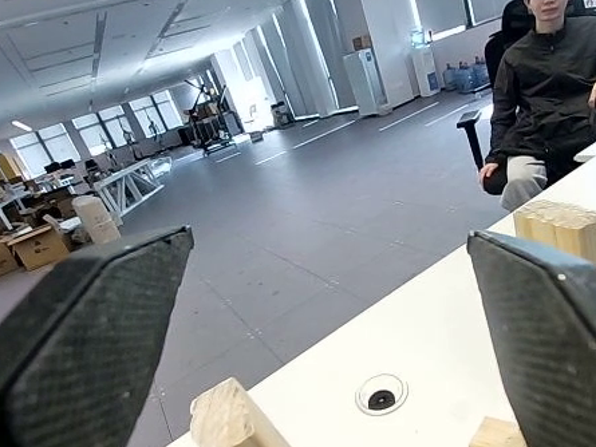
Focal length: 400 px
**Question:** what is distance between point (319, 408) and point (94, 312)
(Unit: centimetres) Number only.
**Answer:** 43.4

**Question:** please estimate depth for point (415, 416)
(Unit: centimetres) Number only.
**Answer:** 39.3

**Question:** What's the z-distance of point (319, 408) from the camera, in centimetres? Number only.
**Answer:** 45.1

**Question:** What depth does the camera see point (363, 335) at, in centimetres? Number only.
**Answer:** 53.6

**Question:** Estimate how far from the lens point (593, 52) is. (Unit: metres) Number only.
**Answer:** 1.359

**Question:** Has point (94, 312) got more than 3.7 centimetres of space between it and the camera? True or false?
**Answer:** true

